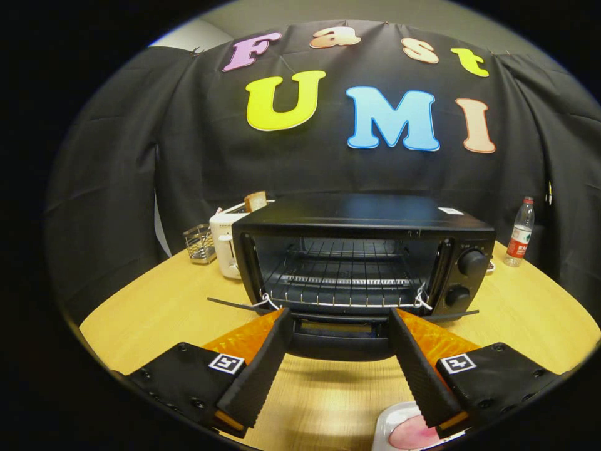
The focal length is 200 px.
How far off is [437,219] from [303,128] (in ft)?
2.145

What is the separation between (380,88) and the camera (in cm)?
58.6

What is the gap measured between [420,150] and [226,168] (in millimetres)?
763

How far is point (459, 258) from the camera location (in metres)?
0.187

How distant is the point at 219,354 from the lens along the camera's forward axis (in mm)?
73

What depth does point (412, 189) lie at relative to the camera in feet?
2.143

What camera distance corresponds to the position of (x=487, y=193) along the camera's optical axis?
1.858 feet

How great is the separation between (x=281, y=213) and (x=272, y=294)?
0.474 ft

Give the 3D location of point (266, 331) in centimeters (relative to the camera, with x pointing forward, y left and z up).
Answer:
(11.0, 2.5, -7.3)

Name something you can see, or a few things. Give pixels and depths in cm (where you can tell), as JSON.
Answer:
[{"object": "wire basket", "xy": [200, 244]}, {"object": "white plate", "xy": [384, 421]}, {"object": "toaster oven", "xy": [364, 257]}, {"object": "wire rack", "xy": [339, 282]}, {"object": "water bottle", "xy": [520, 233]}, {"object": "white toaster", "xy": [225, 241], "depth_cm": 40.4}]

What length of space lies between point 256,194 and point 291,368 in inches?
18.66

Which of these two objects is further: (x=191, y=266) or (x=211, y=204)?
(x=211, y=204)

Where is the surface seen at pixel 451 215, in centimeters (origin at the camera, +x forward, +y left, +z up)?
(23.1, -20.7, 1.9)

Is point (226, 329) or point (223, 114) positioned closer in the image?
point (226, 329)

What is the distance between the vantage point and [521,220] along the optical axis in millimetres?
305

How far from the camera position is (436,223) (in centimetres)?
20.1

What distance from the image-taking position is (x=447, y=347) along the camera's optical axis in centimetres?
6.5

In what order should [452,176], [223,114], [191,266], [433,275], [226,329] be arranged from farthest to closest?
[223,114], [452,176], [191,266], [226,329], [433,275]
